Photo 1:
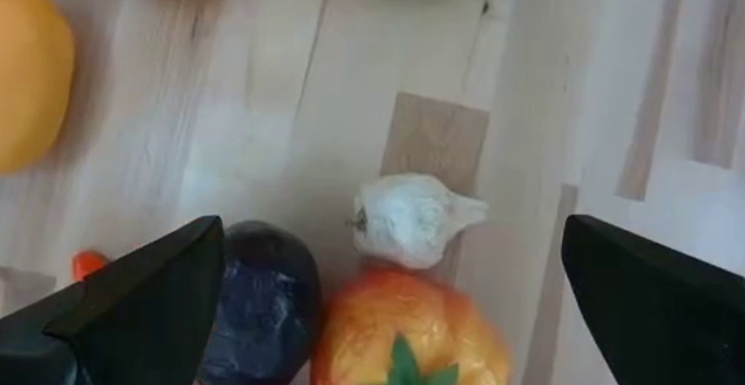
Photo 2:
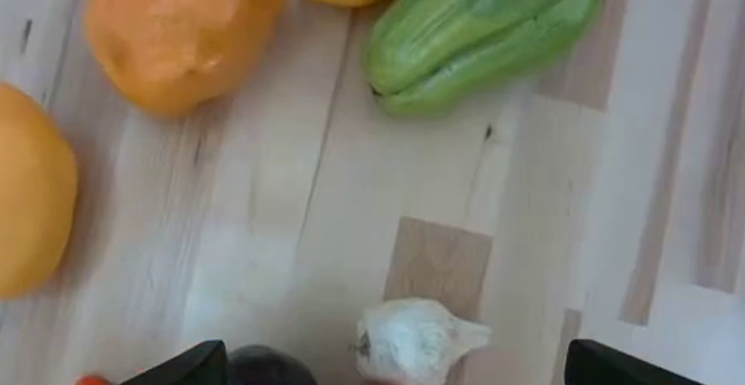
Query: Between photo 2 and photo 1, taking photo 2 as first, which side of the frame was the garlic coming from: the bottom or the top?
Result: The bottom.
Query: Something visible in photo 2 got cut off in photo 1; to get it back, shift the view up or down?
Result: Up.
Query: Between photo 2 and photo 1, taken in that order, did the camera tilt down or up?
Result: Down.
